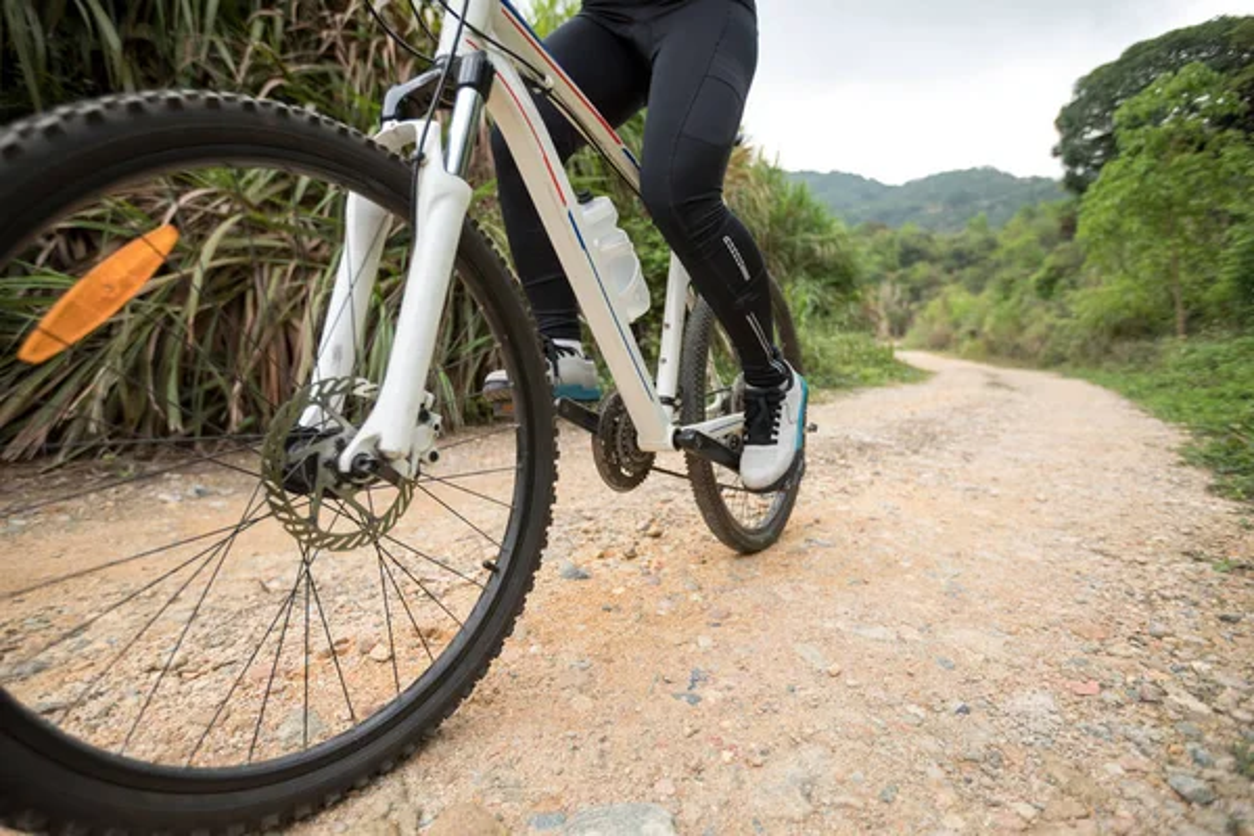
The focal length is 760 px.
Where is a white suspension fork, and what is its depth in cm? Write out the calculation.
Location: (419, 316)
Edges: (389, 462), (439, 128)
Size in the image = √((439 - 389)² + (462 - 128)²) = 338 px
Actual size ≈ 33.3 cm
Depth = focal length × actual size / size in the image = 760 × 33.3 / 338 = 74.9 cm
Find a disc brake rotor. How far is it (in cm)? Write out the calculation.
Location: (320, 477)
Edges: (299, 391), (352, 548)
Size in the image = √((352 - 299)² + (548 - 391)²) = 166 px
Actual size ≈ 16.3 cm
Depth = focal length × actual size / size in the image = 760 × 16.3 / 166 = 74.6 cm
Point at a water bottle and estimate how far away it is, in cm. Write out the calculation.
Location: (615, 256)
Edges: (586, 193), (638, 318)
Size in the image = √((638 - 586)² + (318 - 193)²) = 135 px
Actual size ≈ 19.3 cm
Depth = focal length × actual size / size in the image = 760 × 19.3 / 135 = 108.7 cm
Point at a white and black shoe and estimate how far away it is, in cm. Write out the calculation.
Location: (774, 433)
Edges: (759, 492), (788, 368)
Size in the image = √((788 - 759)² + (492 - 368)²) = 127 px
Actual size ≈ 21.1 cm
Depth = focal length × actual size / size in the image = 760 × 21.1 / 127 = 126.3 cm
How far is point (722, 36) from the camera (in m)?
1.011
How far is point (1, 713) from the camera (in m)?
0.570
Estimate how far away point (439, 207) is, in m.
0.756
